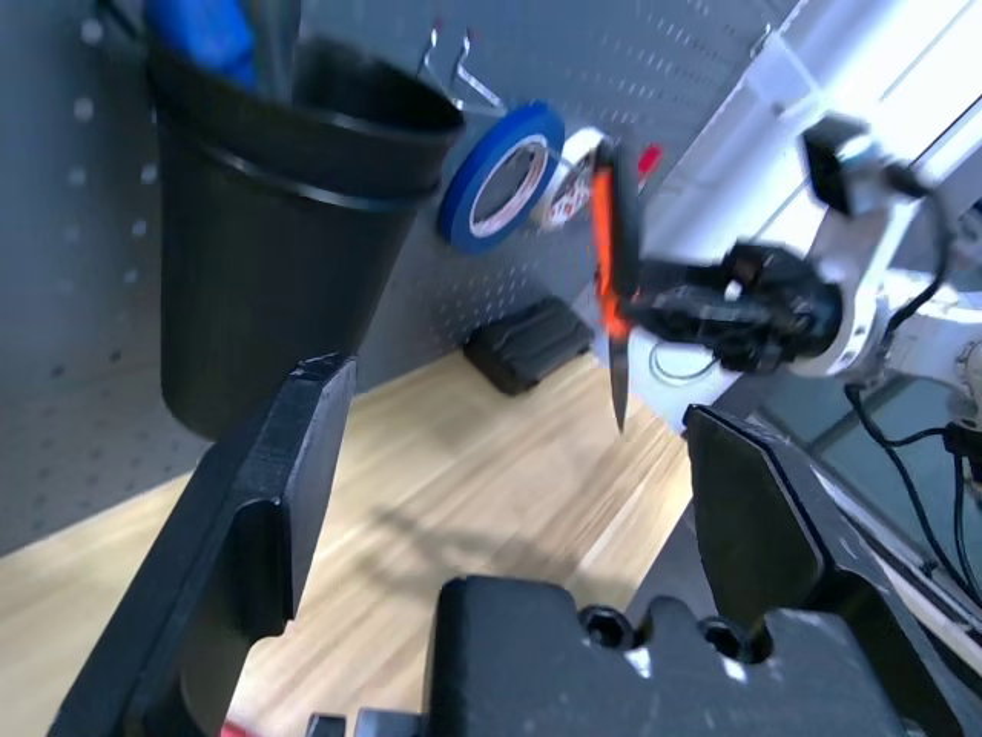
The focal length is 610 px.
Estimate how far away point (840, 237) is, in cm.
35.4
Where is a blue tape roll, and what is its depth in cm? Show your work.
Location: (533, 126)
Opposite edges: (455, 245), (550, 110)
Apparent size = √((550 − 455)² + (245 − 110)²) = 165 px
Physical size ≈ 11.2 cm
Distance = focal length × physical size ÷ apparent size = 610 × 11.2 ÷ 165 = 41.4 cm
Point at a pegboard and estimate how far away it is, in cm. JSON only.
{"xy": [89, 438], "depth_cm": 30.8}
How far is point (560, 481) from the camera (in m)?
0.589
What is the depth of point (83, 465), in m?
0.321
